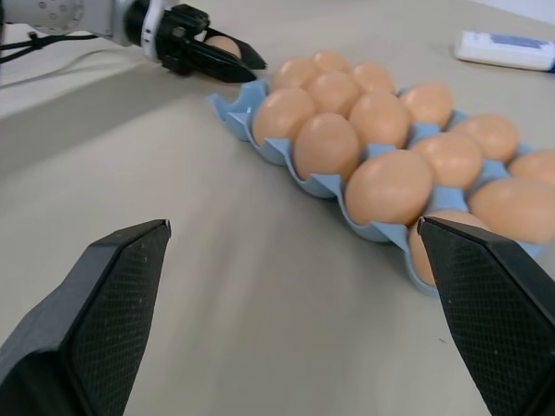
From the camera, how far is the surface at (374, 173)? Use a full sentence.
Along the camera's viewing axis, the surface at (374, 173) is 207 mm out.

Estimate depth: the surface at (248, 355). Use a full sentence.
Seen from the camera, the surface at (248, 355) lies at a depth of 171 mm.

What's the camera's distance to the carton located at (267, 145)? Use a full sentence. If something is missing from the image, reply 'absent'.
The carton located at (267, 145) is at a depth of 250 mm.

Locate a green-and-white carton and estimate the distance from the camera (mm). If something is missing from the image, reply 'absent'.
absent

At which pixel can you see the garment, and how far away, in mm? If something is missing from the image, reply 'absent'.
absent

